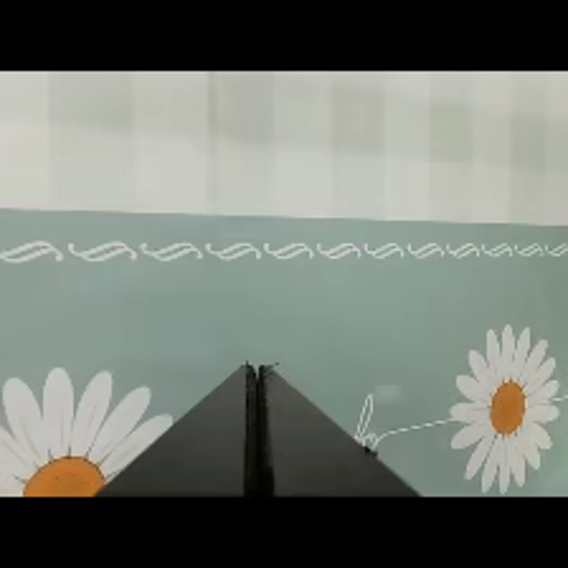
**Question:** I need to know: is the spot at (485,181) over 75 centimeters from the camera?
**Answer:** no

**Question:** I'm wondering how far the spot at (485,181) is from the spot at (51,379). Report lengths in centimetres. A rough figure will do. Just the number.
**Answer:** 31

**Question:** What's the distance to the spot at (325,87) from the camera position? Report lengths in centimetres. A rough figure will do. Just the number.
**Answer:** 34

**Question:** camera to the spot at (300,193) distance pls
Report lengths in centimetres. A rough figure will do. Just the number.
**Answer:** 34

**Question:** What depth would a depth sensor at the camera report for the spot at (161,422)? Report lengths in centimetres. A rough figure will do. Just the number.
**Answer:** 30

